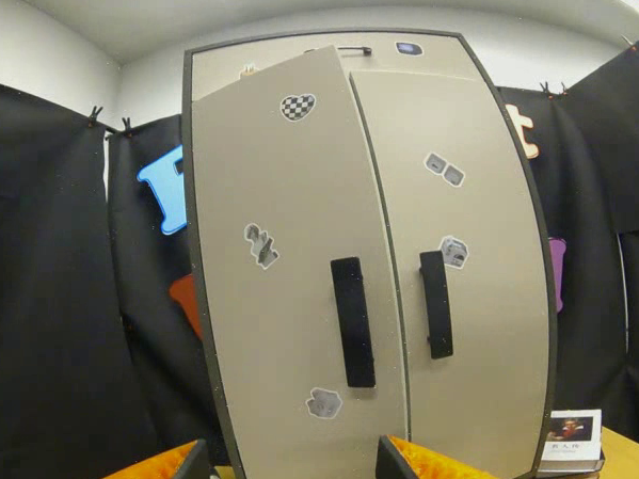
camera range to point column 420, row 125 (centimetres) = 42
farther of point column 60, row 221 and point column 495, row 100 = point column 60, row 221
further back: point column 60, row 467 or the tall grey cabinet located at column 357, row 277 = point column 60, row 467
